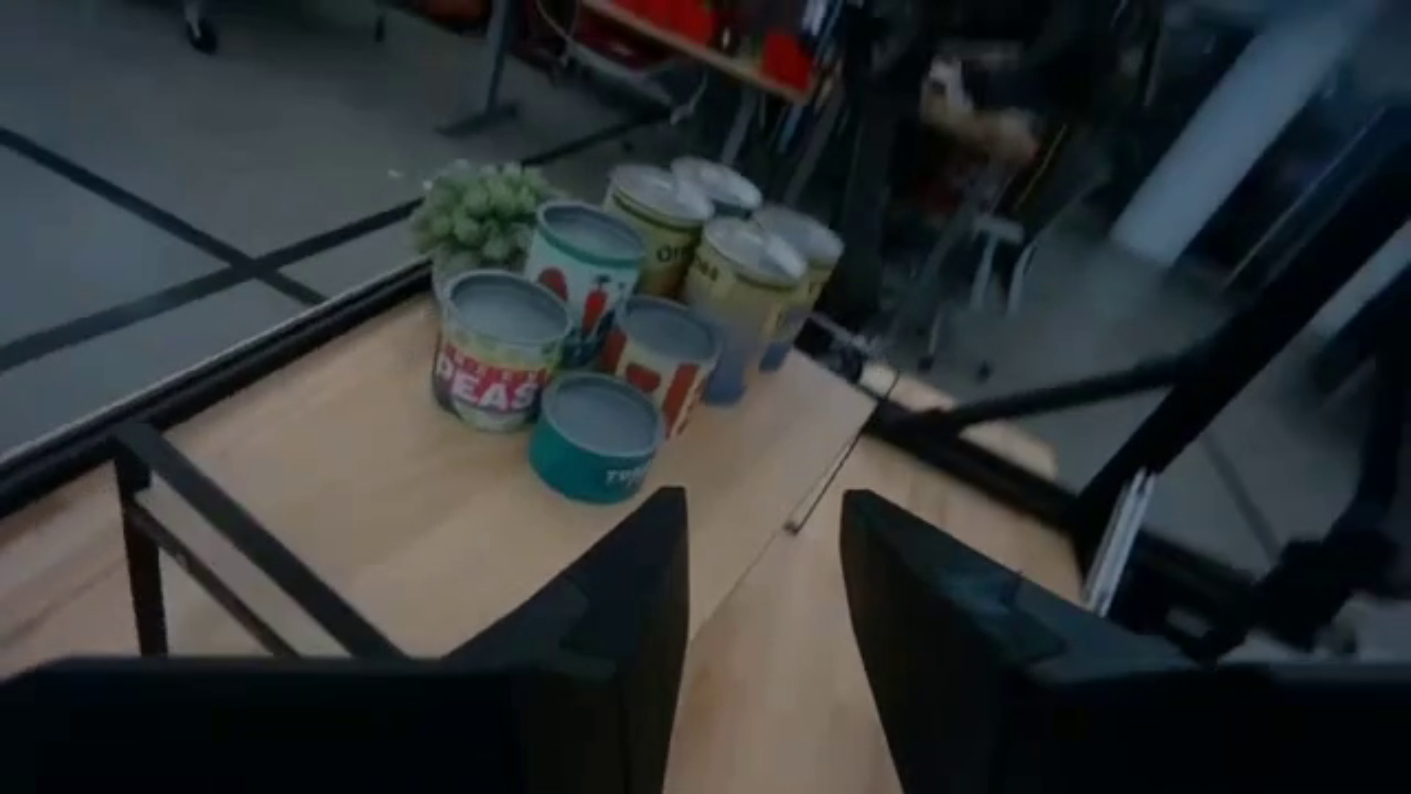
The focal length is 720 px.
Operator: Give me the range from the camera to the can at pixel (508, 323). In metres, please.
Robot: 0.36
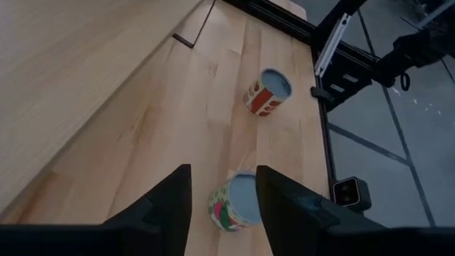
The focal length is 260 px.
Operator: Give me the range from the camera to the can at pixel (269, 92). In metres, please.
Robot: 0.42
